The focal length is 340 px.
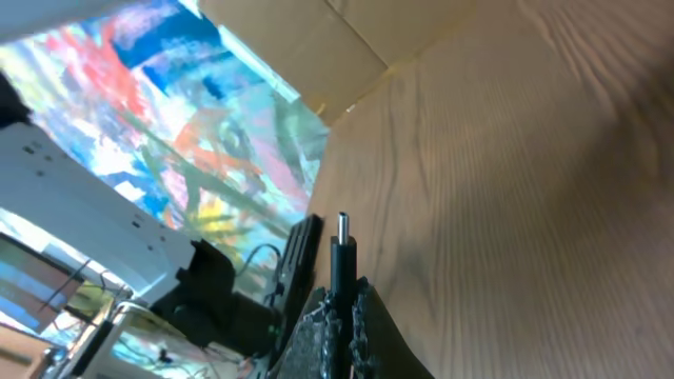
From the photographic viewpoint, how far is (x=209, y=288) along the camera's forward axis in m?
0.37

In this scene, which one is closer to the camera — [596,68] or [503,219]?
[503,219]

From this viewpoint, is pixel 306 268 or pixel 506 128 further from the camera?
pixel 306 268

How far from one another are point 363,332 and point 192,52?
2.910 feet

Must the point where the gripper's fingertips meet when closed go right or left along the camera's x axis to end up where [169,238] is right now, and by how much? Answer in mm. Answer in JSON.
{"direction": "left", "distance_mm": 170}

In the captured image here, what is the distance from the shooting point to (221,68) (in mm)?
828

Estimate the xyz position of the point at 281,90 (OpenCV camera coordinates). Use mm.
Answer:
(-127, -239, 837)

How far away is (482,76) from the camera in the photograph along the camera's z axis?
0.48 meters

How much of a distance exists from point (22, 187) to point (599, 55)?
0.54 meters

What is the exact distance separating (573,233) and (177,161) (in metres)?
1.06

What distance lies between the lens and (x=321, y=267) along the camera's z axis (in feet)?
1.58

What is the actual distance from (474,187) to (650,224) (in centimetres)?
15.1

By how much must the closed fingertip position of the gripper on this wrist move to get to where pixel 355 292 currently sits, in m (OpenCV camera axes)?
(0.006, -0.008, -0.006)

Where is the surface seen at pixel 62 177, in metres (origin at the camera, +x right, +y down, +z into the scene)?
(-0.238, -0.009, 0.297)

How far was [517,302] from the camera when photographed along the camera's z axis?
0.823 ft

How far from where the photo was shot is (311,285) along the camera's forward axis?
18.73 inches

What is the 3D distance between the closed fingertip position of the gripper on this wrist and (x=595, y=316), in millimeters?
204

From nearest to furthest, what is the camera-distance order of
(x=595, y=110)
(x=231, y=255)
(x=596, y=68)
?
(x=595, y=110)
(x=596, y=68)
(x=231, y=255)

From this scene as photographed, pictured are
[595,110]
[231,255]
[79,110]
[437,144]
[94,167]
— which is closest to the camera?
[595,110]

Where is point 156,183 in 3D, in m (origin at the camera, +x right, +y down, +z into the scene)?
(-0.602, -0.014, 1.157)

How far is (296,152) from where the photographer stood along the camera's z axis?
96.3cm

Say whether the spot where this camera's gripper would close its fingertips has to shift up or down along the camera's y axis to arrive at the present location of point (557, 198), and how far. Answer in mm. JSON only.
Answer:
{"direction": "up", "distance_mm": 26}

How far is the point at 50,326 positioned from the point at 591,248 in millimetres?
2665

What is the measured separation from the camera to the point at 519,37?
46.6cm

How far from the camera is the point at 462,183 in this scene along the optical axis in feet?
1.23

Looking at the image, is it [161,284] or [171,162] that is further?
[171,162]

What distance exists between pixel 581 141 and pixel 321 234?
364mm
